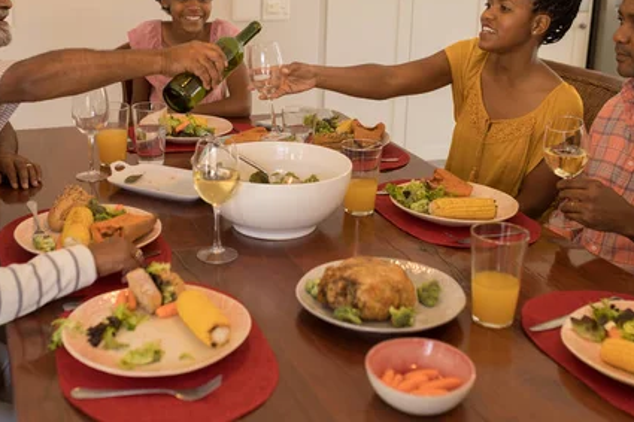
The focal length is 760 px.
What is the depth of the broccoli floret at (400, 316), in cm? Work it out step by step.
Opposite edges: (388, 317), (414, 317)
Real size across the line of sight ≈ 3.7 cm
Size in the image = 414 - 388 = 26 px
Distance = focal length × real size / size in the image = 760 × 3.7 / 26 = 108.2 cm
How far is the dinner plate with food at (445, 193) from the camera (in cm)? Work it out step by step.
Opposite edges: (387, 188), (519, 207)
Real size across the line of sight ≈ 27.7 cm
Size in the image = √((519 - 387)² + (207 - 188)²) = 133 px
Distance = focal length × real size / size in the image = 760 × 27.7 / 133 = 158.3 cm
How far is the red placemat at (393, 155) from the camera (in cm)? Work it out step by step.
Opposite edges: (380, 157), (410, 157)
Real size across the line of sight ≈ 7.9 cm
Size in the image = 410 - 380 = 30 px
Distance = focal length × real size / size in the image = 760 × 7.9 / 30 = 200.1 cm
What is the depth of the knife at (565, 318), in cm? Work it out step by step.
Opposite edges: (530, 331), (620, 298)
Real size across the line of sight ≈ 14.1 cm
Size in the image = √((620 - 530)² + (331 - 298)²) = 96 px
Distance = focal length × real size / size in the image = 760 × 14.1 / 96 = 111.6 cm
